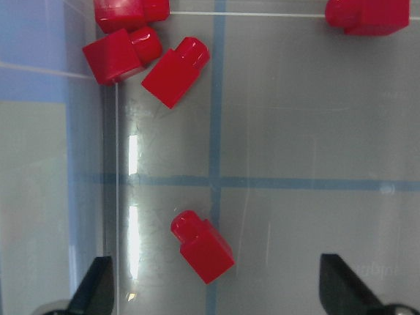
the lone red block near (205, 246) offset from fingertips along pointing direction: 0.120 m.
